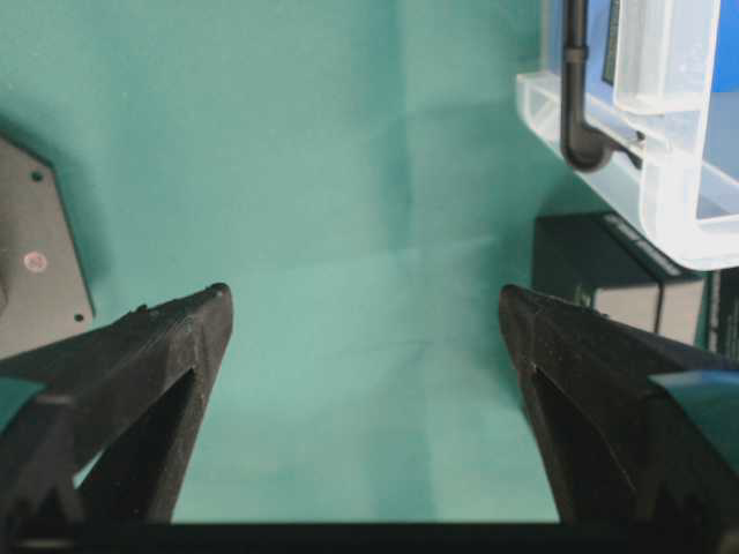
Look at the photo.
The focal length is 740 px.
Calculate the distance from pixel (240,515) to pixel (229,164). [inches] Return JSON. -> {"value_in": 9.8}
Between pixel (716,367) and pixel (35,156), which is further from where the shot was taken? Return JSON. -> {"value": "pixel (35,156)"}
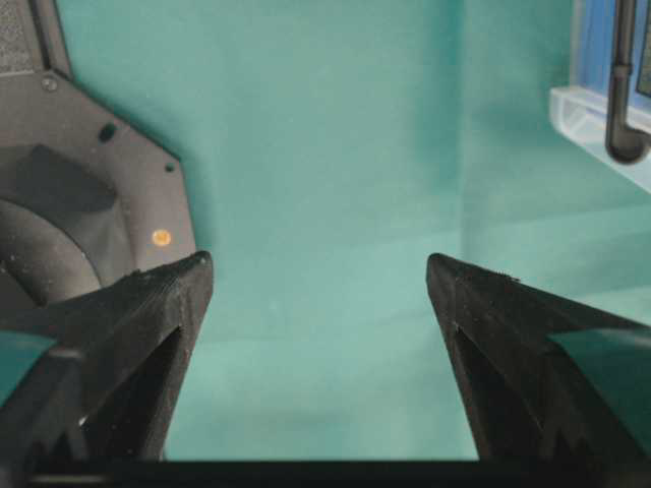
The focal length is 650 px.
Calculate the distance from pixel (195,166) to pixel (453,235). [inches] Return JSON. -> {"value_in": 7.3}
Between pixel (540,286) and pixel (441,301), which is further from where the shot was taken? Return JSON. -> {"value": "pixel (540,286)"}
